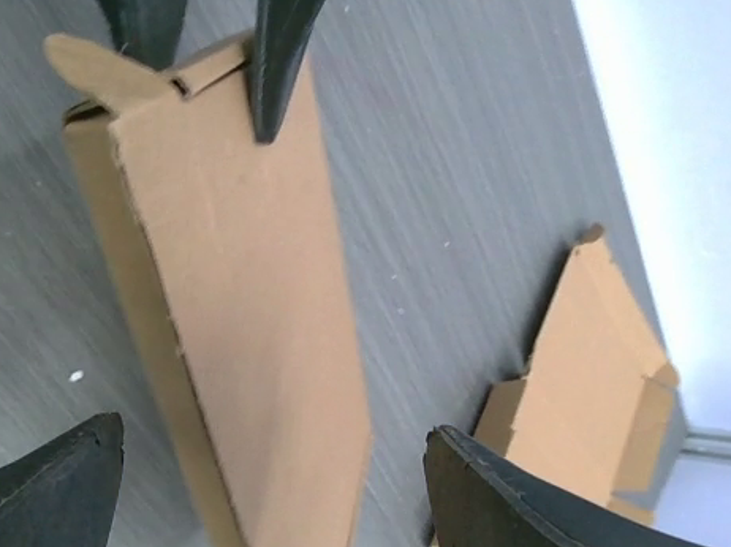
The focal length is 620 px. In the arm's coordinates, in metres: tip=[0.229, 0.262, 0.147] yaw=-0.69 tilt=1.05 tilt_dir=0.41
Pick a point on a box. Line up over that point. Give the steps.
Box: at (249, 343)
Spot straight below the gripper: (238, 427)
Error right in the image ≈ 0.006 m
Error up in the image ≈ 0.022 m
Image right, in the arm's axes = (cos(yaw), sin(yaw)) = (cos(-0.69), sin(-0.69)) = (0.771, -0.637)
Image up, in the arm's axes = (-sin(yaw), cos(yaw)) = (0.637, 0.771)
Move = error right * image right + error up * image up = 0.006 * (0.771, -0.637) + 0.022 * (0.637, 0.771) = (0.019, 0.013) m
New position = tip + move = (0.229, 0.262) + (0.019, 0.013) = (0.248, 0.275) m
Distance to move = sqrt(0.019^2 + 0.013^2) = 0.023 m
Lined up before moving (within 0.02 m)? 0.023 >= 0.02, so no
